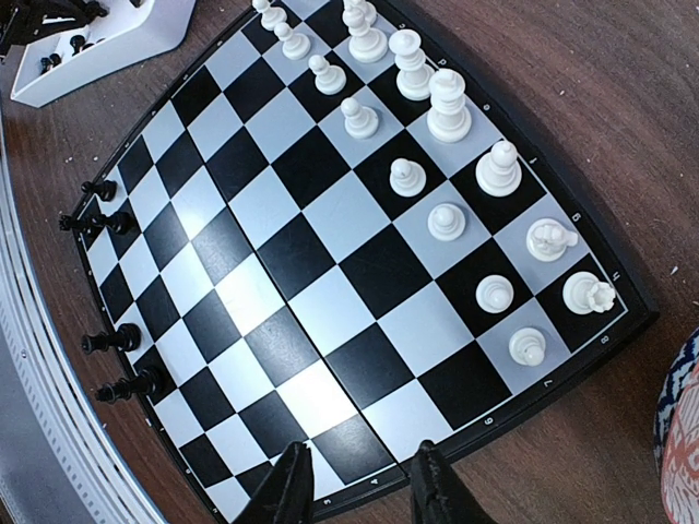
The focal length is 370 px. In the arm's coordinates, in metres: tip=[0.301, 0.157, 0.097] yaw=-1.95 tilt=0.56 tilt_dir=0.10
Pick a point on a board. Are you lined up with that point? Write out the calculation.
Board: pixel (289, 289)
Going straight down, the gripper lands at: (403, 391)
Error right in the picture: about -0.054 m
Error up in the picture: about 0.047 m
Picture right, in the arm's axes = (cos(yaw), sin(yaw)) = (cos(-1.95), sin(-1.95)) = (-0.370, -0.929)
Picture up, in the arm's axes = (-sin(yaw), cos(yaw)) = (0.929, -0.370)
Move = error right * picture right + error up * picture up = -0.054 * (-0.370, -0.929) + 0.047 * (0.929, -0.370) = (0.064, 0.033) m
New position = tip + move = (0.301, 0.157) + (0.064, 0.033) = (0.365, 0.190) m
Length of the move = sqrt(0.064^2 + 0.033^2) = 0.072 m
Lined up (within 0.02 m)? 0.072 >= 0.02, so no
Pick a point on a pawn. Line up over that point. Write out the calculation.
Pawn: pixel (360, 117)
Going straight down, the gripper lands at: (403, 391)
Error right in the picture: about -0.013 m
Error up in the picture: about 0.122 m
Picture right, in the arm's axes = (cos(yaw), sin(yaw)) = (cos(-1.95), sin(-1.95)) = (-0.370, -0.929)
Picture up, in the arm's axes = (-sin(yaw), cos(yaw)) = (0.929, -0.370)
Move = error right * picture right + error up * picture up = -0.013 * (-0.370, -0.929) + 0.122 * (0.929, -0.370) = (0.118, -0.033) m
New position = tip + move = (0.301, 0.157) + (0.118, -0.033) = (0.419, 0.124) m
Length of the move = sqrt(0.118^2 + (-0.033)^2) = 0.123 m
Already lined up (within 0.02 m)? 0.123 >= 0.02, so no
